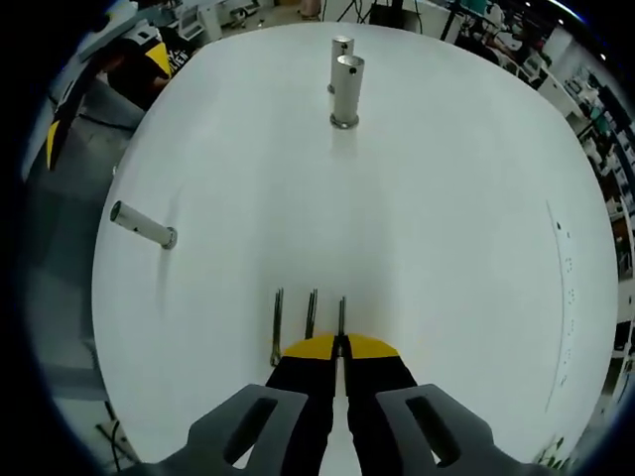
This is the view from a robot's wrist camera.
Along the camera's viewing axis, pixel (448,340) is 0.12 m out.
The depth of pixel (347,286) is 0.13 m.
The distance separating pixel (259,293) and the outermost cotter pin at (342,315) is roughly 0.05 m.
